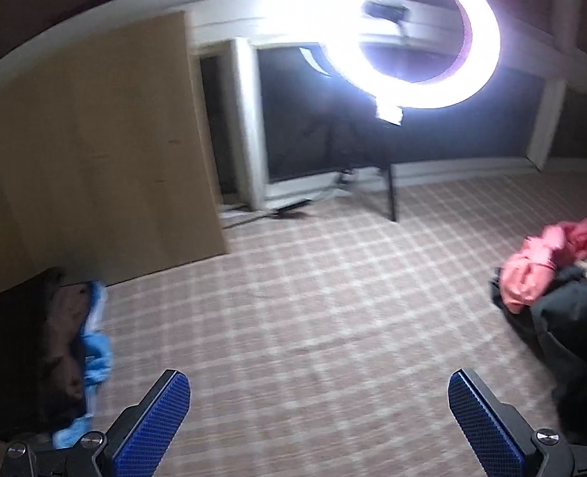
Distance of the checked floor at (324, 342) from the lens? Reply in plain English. The distance between the camera and the checked floor at (324, 342) comes out to 38.3 cm.
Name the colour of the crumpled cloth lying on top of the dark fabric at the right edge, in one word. Pink
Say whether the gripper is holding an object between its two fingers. No, it's empty.
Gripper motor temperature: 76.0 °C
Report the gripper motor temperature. The gripper motor temperature is 76.0 °C.
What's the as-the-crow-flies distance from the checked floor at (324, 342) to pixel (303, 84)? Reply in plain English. The segment joining the checked floor at (324, 342) and pixel (303, 84) has a length of 45.7 cm.
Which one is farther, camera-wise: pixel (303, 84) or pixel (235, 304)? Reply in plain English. Looking at pixel (303, 84) and pixel (235, 304), the one further back is pixel (303, 84).
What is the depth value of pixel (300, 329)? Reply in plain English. The camera is separated from pixel (300, 329) by 40.1 cm.
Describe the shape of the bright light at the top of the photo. A round ring
